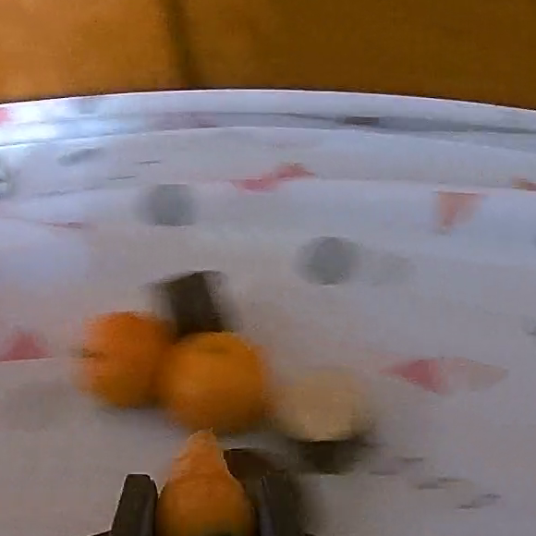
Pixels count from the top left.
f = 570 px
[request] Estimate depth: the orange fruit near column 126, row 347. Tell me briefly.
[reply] It's about 0.218 meters away.
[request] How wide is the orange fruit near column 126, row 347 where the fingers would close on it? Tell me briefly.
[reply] Approximately 0.031 meters.
